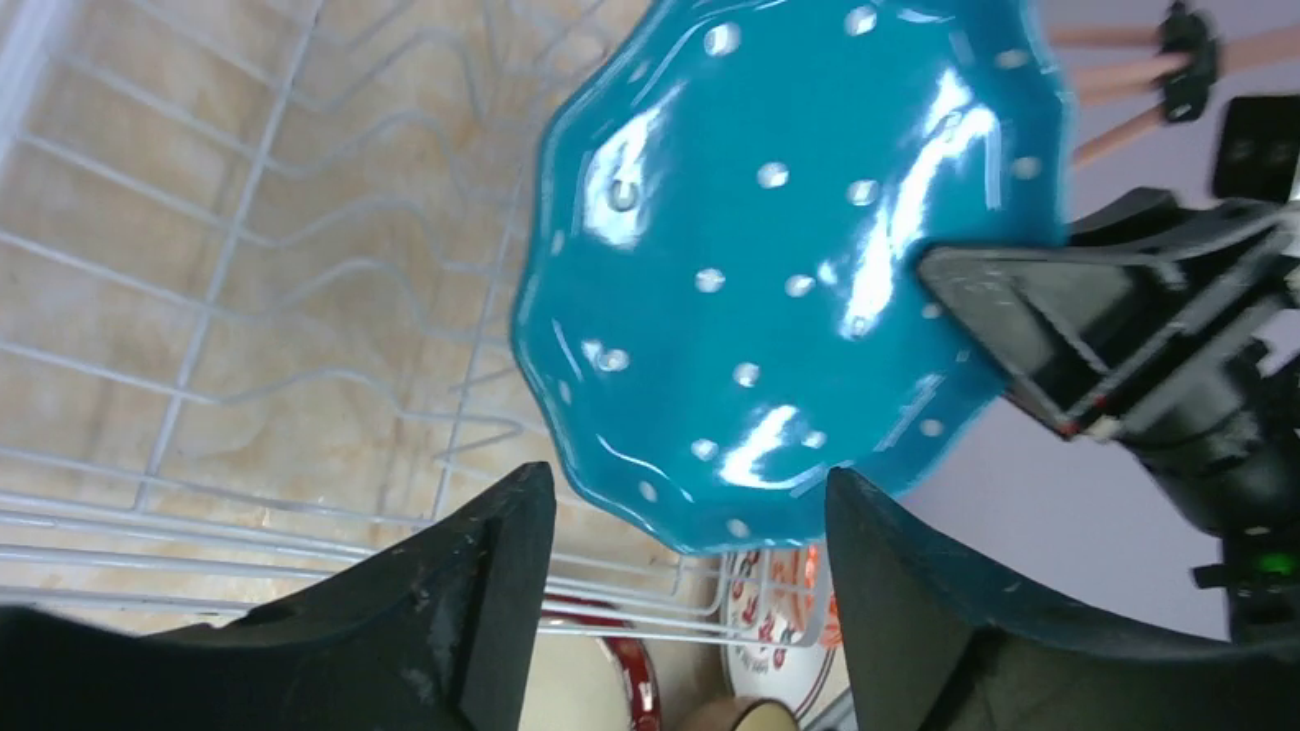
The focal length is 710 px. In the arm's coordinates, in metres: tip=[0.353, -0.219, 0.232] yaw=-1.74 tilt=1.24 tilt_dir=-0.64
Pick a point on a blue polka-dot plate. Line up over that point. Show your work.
Blue polka-dot plate: at (796, 138)
Where the gripper would land: (249, 486)
Offset right in the picture ≈ 0.051 m
Offset up in the picture ≈ 0.099 m
Picture right, in the arm's axes = (cos(yaw), sin(yaw)) = (cos(-1.74), sin(-1.74)) = (-0.168, -0.986)
Picture up, in the arm's axes = (-sin(yaw), cos(yaw)) = (0.986, -0.168)
Move = offset right × picture right + offset up × picture up = 0.051 × (-0.168, -0.986) + 0.099 × (0.986, -0.168) = (0.089, -0.067) m
New position = tip + move = (0.353, -0.219) + (0.089, -0.067) = (0.442, -0.286) m
Length of the move = √(0.089² + (-0.067)²) = 0.111 m
Already lined up (within 0.02 m)? 0.111 ≥ 0.02, so no
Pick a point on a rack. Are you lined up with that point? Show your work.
Rack: at (255, 156)
Where the gripper would land: (249, 486)
Offset right in the picture ≈ -0.012 m
Offset up in the picture ≈ 0.131 m
Picture right, in the arm's axes = (cos(yaw), sin(yaw)) = (cos(-1.74), sin(-1.74)) = (-0.168, -0.986)
Picture up, in the arm's axes = (-sin(yaw), cos(yaw)) = (0.986, -0.168)
Move = offset right × picture right + offset up × picture up = -0.012 × (-0.168, -0.986) + 0.131 × (0.986, -0.168) = (0.131, -0.010) m
New position = tip + move = (0.353, -0.219) + (0.131, -0.010) = (0.484, -0.229) m
Length of the move = √(0.131² + (-0.010)²) = 0.131 m
Lined up (within 0.02 m)? 0.131 ≥ 0.02, so no
